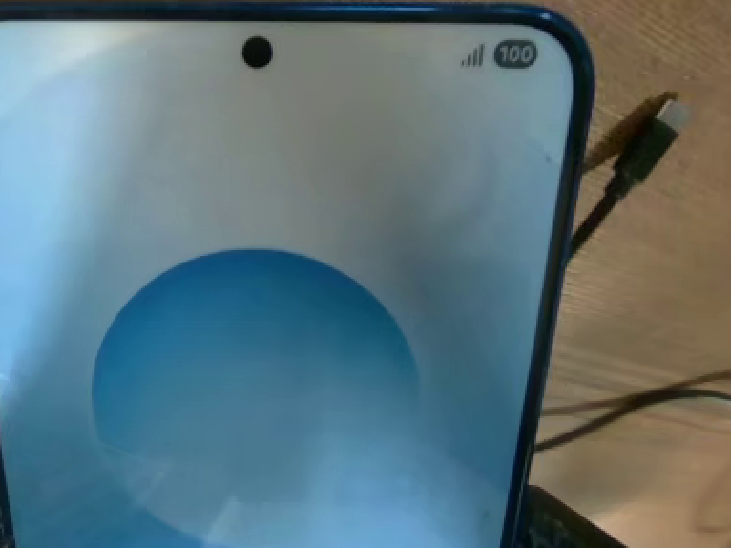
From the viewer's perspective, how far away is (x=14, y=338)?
0.074 m

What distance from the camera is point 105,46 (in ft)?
0.220

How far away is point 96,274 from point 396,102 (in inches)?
1.63

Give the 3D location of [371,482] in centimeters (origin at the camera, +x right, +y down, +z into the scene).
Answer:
(0.1, 2.9, 8.6)

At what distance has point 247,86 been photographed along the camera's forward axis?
0.231 ft

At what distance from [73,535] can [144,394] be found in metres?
0.025

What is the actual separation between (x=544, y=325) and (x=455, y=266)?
14mm

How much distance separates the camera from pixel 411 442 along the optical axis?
8.5cm

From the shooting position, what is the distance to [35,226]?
0.071 meters

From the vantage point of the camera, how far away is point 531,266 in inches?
3.16

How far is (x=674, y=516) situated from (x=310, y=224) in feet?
1.429

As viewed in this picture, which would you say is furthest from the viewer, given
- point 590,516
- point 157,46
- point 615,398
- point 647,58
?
point 590,516

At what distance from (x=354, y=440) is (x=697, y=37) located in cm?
17.4

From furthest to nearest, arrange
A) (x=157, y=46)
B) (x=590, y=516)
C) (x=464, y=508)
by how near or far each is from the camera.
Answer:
(x=590, y=516) → (x=464, y=508) → (x=157, y=46)

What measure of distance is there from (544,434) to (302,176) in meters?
0.258

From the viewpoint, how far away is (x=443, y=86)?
2.89 inches

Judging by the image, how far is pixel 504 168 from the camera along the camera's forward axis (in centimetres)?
7.6

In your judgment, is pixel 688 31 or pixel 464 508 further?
pixel 688 31

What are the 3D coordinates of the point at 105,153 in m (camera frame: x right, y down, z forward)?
(-0.031, -0.014, 0.070)

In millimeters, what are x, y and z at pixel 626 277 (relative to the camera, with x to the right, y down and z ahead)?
(98, 2, 253)

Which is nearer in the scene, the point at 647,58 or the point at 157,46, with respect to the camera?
the point at 157,46

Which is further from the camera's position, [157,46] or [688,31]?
[688,31]

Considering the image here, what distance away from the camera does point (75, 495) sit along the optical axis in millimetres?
80
